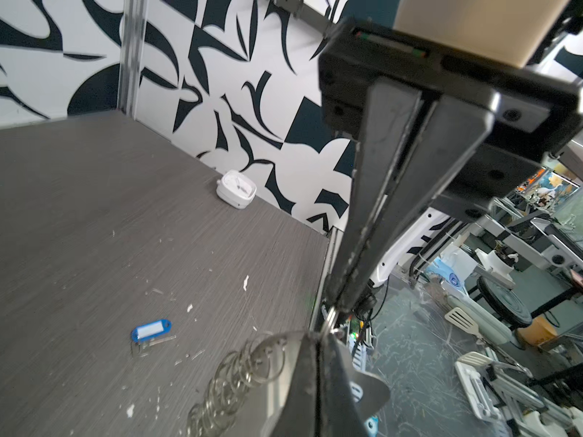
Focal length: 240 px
The spot at (492, 295) vs the spot at (70, 134): is the first one farther from the camera? Yep.
Please tell me whether the spot at (402, 401) or the spot at (200, 146) is farther from the camera. Between the spot at (402, 401) and the spot at (200, 146), the object deeper in the scene is the spot at (200, 146).
What depth would a depth sensor at the camera report for the spot at (175, 34)? Looking through the camera, the spot at (175, 34) is about 67.2 cm away.
Find the distance between the spot at (98, 239) and the camera. Looking through the camera, the spot at (98, 239) is about 45.4 cm away.
